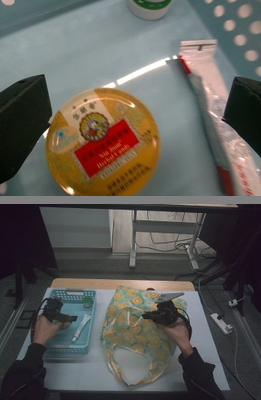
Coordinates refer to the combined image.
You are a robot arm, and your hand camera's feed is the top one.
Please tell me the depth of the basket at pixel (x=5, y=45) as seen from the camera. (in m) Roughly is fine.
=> about 0.14 metres
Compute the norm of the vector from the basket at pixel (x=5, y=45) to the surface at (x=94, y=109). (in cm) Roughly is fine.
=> about 10 centimetres
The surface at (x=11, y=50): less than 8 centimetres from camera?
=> no
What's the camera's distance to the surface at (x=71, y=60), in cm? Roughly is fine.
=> about 14 centimetres
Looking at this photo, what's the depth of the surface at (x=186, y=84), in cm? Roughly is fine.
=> about 15 centimetres
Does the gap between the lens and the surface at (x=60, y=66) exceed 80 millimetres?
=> yes
